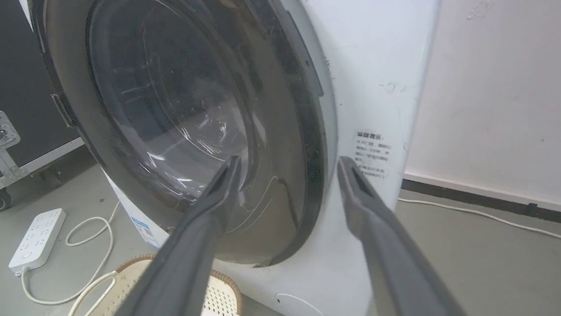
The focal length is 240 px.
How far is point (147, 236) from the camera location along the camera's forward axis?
66.0 centimetres

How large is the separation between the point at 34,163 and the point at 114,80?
33.86 inches

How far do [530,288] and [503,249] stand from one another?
103 mm

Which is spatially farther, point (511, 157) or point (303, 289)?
point (511, 157)

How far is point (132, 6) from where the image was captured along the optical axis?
0.28 m

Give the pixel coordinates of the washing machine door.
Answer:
(179, 117)

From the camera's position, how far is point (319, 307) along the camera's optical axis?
0.42 metres

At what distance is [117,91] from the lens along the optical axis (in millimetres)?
391

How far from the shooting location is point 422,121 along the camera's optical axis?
0.68 meters

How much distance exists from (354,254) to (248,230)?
134 mm

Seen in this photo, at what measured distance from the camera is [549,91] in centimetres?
51.3

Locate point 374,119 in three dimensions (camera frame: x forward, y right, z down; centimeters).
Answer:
(19.8, 7.7, -3.2)

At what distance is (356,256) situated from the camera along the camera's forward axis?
0.985 feet

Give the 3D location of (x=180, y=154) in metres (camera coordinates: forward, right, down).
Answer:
(0.438, -0.183, -0.006)

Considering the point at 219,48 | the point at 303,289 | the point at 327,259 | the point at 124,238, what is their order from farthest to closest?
the point at 124,238
the point at 303,289
the point at 327,259
the point at 219,48

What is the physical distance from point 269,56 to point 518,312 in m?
0.74

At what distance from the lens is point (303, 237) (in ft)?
0.80

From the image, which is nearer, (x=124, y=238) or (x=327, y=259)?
(x=327, y=259)
